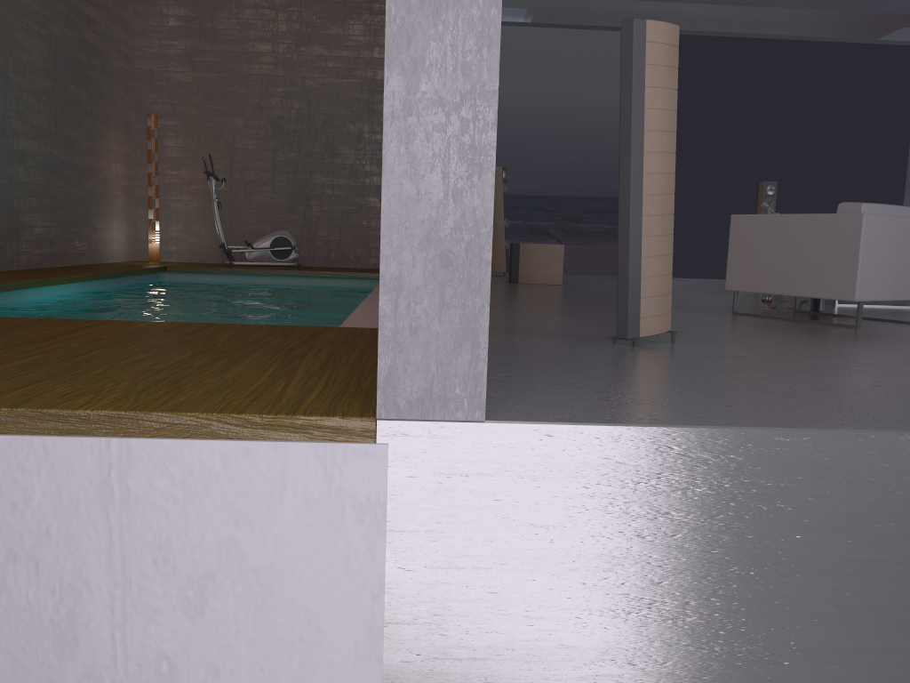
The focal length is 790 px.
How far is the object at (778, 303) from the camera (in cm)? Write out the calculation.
Edges: (761, 302), (792, 302)
True size ≈ 25.2 cm
Size in the image = 792 - 761 = 31 px
Depth = focal length × true size / size in the image = 790 × 25.2 / 31 = 642.2 cm
